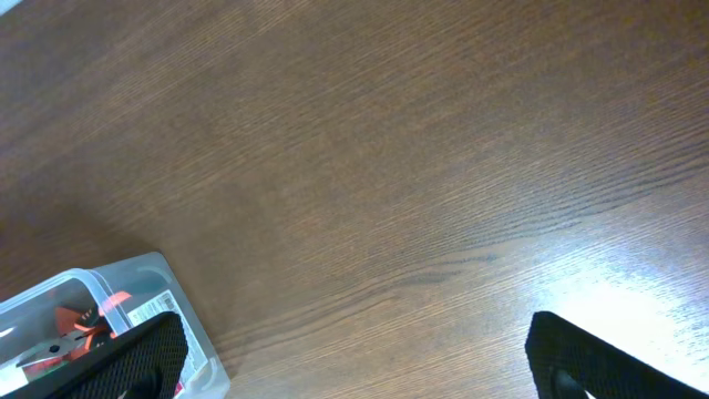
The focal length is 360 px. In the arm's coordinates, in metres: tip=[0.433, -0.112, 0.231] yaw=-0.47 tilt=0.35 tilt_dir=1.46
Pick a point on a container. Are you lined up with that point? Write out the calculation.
Container: at (139, 276)
Spot straight below the gripper: (385, 209)
Offset right in the picture ≈ -0.215 m
Offset up in the picture ≈ -0.058 m
Picture right, in the arm's axes = (cos(yaw), sin(yaw)) = (cos(-0.47), sin(-0.47)) = (0.892, -0.453)
Picture up, in the arm's axes = (-sin(yaw), cos(yaw)) = (0.453, 0.892)
Move = offset right × picture right + offset up × picture up = -0.215 × (0.892, -0.453) + (-0.058) × (0.453, 0.892) = (-0.218, 0.046) m
Target = tip + move = (0.433, -0.112) + (-0.218, 0.046) = (0.215, -0.066) m
Length of the move = √((-0.218)² + 0.046²) = 0.223 m
Lined up (within 0.02 m)? 0.223 ≥ 0.02, so no
